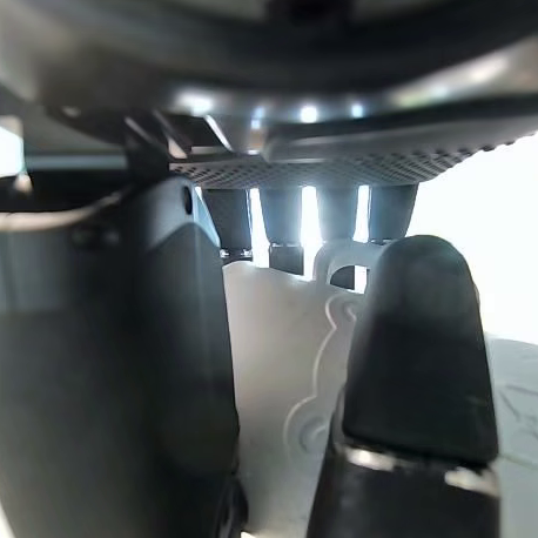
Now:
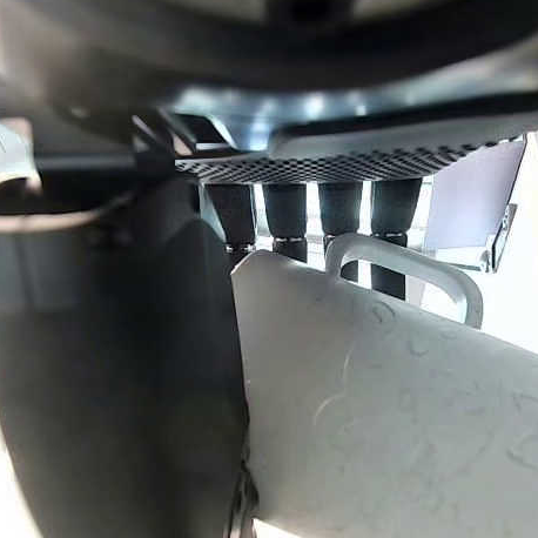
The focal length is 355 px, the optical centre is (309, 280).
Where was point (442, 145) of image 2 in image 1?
on the gripper
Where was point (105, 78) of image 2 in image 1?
on the gripper
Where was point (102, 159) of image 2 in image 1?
moved
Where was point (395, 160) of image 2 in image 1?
on the gripper
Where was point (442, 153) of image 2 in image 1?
on the gripper
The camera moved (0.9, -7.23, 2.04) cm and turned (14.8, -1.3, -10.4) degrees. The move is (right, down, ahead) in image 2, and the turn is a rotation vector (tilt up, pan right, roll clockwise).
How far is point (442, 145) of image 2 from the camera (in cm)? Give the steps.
Same point in image 1: it moves with the camera, so can't triangulate
Estimated depth: about 5.9 cm
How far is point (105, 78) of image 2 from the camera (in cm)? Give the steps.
Same point in image 1: it moves with the camera, so can't triangulate
Estimated depth: about 4.4 cm
